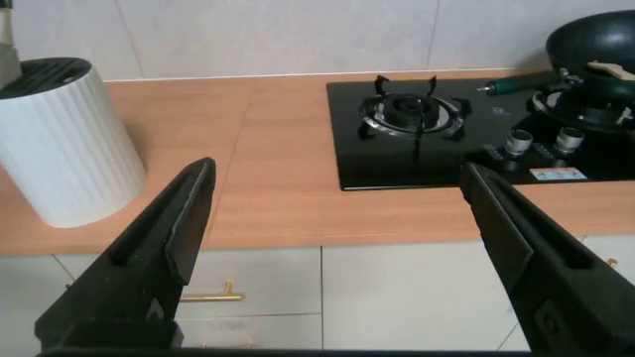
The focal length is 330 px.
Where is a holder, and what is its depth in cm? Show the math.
Position in the image: (67, 139)
Endpoints: (21, 61), (100, 219)
Apparent size = √((100 − 21)² + (219 − 61)²) = 177 px
Physical size ≈ 23.2 cm
Distance from the camera = focal length × physical size / apparent size = 330 × 23.2 / 177 = 43.3 cm
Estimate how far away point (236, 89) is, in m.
0.824
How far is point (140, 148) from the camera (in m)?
0.617
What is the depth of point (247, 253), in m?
0.435
